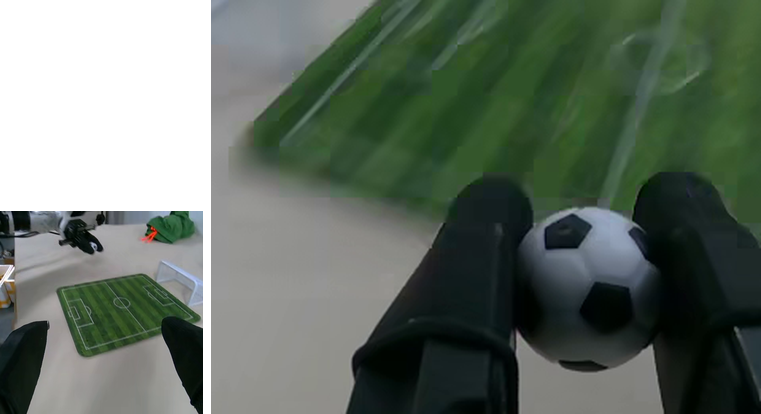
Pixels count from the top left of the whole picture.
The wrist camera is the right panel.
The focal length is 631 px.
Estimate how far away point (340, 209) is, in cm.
18.8
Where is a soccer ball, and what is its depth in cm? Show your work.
Location: (588, 286)
Edge pixels: (589, 208), (589, 369)
Span in the image = 369 − 208 = 161 px
Physical span ≈ 2.1 cm
Distance = focal length × physical span ÷ span in the image = 631 × 2.1 ÷ 161 = 8.2 cm
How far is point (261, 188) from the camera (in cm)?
19.4
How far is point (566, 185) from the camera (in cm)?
19.4
